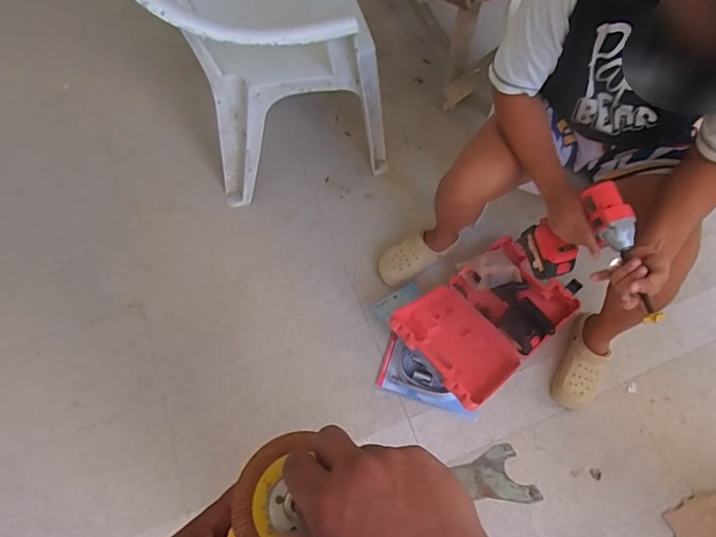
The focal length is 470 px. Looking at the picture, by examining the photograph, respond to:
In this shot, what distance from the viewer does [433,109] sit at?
1.77 metres

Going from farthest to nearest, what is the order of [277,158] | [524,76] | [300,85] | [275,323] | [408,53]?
[408,53] > [277,158] > [275,323] > [300,85] > [524,76]

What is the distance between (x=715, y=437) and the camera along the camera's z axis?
1.21m

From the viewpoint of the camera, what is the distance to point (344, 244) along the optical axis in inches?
57.63

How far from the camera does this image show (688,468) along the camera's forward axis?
46.51 inches

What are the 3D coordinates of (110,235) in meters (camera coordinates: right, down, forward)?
(-0.781, -0.105, 1.509)

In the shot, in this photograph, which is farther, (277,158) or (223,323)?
(277,158)

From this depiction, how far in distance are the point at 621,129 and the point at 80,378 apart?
1.45 metres

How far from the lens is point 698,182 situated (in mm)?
847

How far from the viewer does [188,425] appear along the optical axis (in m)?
1.26

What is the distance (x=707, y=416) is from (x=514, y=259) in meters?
0.67

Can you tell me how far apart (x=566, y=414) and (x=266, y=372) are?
0.84 meters

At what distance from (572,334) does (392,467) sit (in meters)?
1.21

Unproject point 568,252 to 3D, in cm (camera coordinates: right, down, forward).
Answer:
(43.2, -3.4, 93.7)

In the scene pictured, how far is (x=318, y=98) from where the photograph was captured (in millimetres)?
1699

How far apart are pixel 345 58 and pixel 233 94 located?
0.32 meters

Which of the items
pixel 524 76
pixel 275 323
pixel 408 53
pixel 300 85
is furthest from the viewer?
pixel 408 53

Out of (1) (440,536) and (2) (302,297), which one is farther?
(2) (302,297)

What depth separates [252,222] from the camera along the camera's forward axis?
58.55 inches

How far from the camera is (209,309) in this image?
1382 millimetres

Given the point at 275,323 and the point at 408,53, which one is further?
the point at 408,53

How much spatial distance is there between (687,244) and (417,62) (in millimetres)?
1196

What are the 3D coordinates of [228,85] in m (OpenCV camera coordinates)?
(-0.335, -0.475, 1.227)
